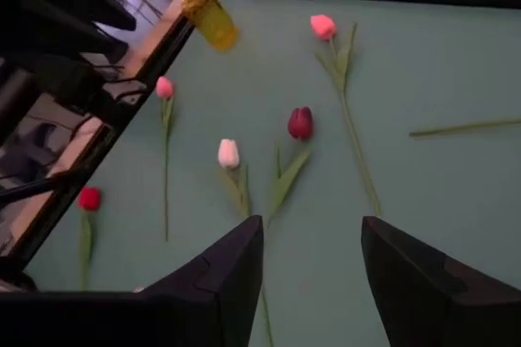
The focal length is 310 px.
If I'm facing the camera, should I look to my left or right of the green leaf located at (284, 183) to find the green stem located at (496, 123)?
left
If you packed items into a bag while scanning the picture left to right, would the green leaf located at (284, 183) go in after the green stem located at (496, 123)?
no
